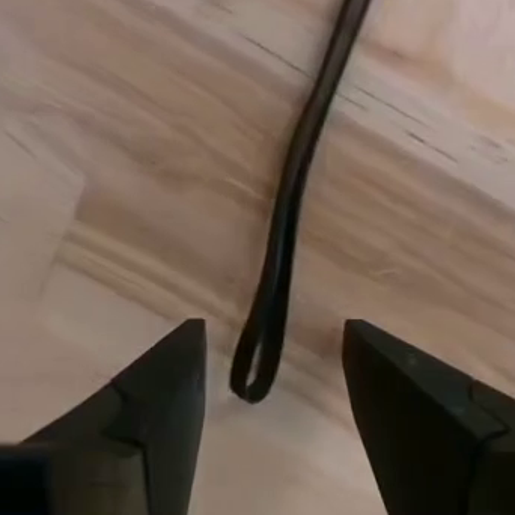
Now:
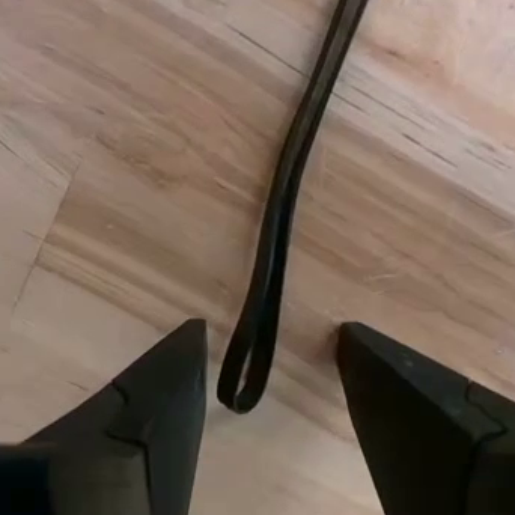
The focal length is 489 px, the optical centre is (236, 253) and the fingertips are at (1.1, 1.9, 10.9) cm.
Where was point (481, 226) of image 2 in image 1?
[485, 221]
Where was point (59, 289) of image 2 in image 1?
[78, 285]
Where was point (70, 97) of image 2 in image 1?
[85, 102]
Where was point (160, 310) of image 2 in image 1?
[174, 305]
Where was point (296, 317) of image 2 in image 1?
[305, 311]
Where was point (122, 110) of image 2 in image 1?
[136, 114]
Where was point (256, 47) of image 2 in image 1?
[263, 51]
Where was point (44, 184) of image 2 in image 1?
[62, 184]
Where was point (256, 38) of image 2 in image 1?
[263, 42]
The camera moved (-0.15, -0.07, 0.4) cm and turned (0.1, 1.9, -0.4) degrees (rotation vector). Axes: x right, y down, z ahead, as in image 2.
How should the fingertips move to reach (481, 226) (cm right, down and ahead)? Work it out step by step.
Match in image 1: (485, 221)
Lens distortion: small
Corrected for the turn = (485, 221) rotated by (-0.1, -1.9, 0.4) degrees = (465, 224)
Disparity in x = 465 − 481 = -16 px
Pixels from centre = 465 − 236 = 229 px
Depth = (focal length × move right − pixels from centre × move ahead) ÷ disparity = (489 × (-0.15) − 229 × 0.4) ÷ (-16) = (-73.35 − 91.6) ÷ (-16) = -164.95 ÷ (-16) = 10.3 cm
Right of the camera = (x − centre x) × depth ÷ focal length = (481 − 236) × 10.3 ÷ 489 = 5.2 cm
Down from the camera = (y − centre y) × depth ÷ focal length = (226 − 253) × 10.3 ÷ 489 = -0.6 cm
From the fingertips = (right, down, depth) − fingertips = (5.2, -0.6, 10.3) − (1.1, 1.9, 10.9) = (4.1, -2.5, -0.6) cm
Between the fingers? no
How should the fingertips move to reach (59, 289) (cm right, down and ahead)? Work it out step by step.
Match in image 1: (78, 285)
Lens distortion: small
Corrected for the turn = (78, 285) rotated by (-0.1, -1.9, 0.4) degrees = (60, 285)
Disparity in y = 285 − 289 = -4 px, too small to triangulate
Depth ≈ 10.8 cm
Right of the camera = (x − centre x) × depth ÷ focal length = (59 − 236) × 10.8 ÷ 489 = -3.9 cm
Down from the camera = (y − centre y) × depth ÷ focal length = (289 − 253) × 10.8 ÷ 489 = 0.8 cm
From the fingertips = (right, down, depth) − fingertips = (-3.9, 0.8, 10.8) − (1.1, 1.9, 10.9) = (-5.0, -1.1, -0.1) cm
Between the fingers? maybe
